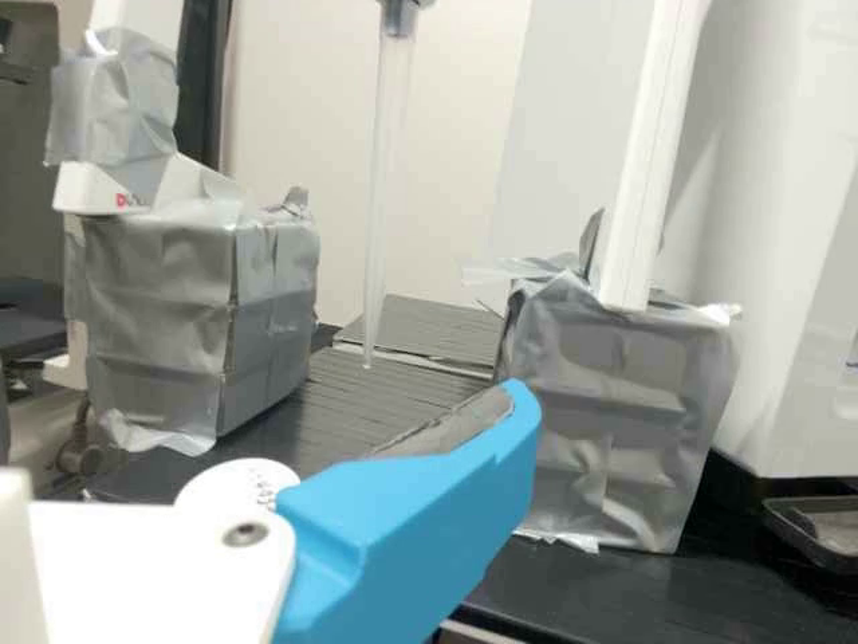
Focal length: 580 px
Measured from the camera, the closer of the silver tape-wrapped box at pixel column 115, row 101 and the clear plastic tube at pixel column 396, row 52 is the clear plastic tube.
